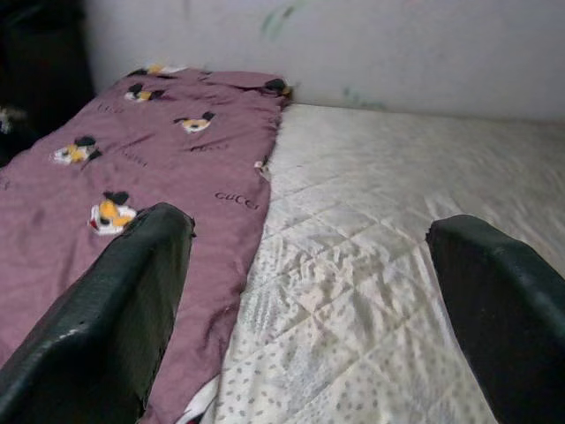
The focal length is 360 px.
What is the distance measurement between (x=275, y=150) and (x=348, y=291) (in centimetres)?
53.5

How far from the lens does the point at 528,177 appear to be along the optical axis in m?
0.99

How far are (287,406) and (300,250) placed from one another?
293 millimetres

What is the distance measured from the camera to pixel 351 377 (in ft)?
1.59

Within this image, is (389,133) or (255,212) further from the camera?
(389,133)

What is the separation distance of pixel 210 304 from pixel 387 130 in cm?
91.4

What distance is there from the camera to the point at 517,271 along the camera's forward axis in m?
0.07

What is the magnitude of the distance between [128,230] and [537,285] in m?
0.08

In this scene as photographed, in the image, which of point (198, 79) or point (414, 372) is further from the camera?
point (198, 79)

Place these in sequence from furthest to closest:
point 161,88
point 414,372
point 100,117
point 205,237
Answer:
point 161,88, point 100,117, point 205,237, point 414,372

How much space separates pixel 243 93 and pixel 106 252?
4.072 ft

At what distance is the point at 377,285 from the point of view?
2.044 ft

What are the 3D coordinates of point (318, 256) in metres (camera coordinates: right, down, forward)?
(0.068, 0.090, 0.677)

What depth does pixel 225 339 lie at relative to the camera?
1.667 feet

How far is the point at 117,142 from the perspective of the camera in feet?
3.15

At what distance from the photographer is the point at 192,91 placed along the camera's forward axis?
1230 mm

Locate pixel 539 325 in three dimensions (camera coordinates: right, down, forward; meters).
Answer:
(0.043, 0.019, 0.060)

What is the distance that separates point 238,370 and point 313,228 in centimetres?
33.8

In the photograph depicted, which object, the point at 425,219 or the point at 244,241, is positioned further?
the point at 425,219

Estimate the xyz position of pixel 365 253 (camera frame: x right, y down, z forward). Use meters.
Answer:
(0.158, 0.086, 0.689)

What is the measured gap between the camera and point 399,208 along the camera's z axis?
0.83 m

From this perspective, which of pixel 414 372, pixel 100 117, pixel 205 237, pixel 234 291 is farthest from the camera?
pixel 100 117

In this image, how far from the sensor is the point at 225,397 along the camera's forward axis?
455mm
